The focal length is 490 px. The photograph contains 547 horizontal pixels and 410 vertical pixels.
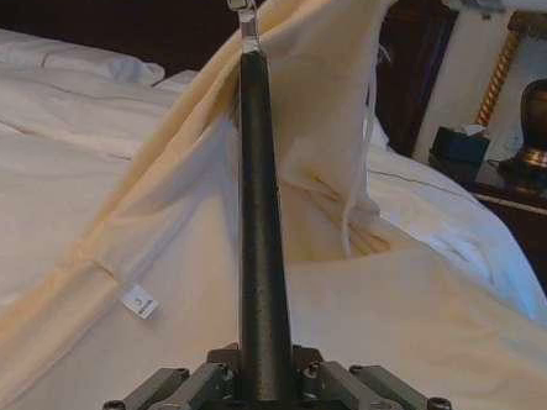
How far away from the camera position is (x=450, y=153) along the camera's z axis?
160.9 centimetres

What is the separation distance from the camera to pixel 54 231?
0.533 meters

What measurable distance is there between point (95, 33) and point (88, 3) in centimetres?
10.8

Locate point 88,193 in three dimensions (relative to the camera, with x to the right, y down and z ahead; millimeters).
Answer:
(-254, -16, 652)

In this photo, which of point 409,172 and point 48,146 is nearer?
point 48,146

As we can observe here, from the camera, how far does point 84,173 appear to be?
2.334ft

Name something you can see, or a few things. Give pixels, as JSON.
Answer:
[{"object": "cream clothes", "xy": [122, 241]}]

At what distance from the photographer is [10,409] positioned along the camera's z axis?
0.903 ft

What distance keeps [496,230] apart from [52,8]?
1762 mm

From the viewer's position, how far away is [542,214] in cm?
132.6

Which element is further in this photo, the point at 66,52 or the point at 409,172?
the point at 66,52

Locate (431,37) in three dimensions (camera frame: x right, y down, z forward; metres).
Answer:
(0.522, -0.553, 1.716)

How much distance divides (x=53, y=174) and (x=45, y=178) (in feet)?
0.073

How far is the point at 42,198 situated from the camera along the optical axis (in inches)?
23.54

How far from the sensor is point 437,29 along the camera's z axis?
170.7 cm

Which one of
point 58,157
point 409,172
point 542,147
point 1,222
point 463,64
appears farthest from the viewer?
point 463,64

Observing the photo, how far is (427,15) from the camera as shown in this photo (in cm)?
170.3

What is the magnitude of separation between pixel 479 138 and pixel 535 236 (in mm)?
385
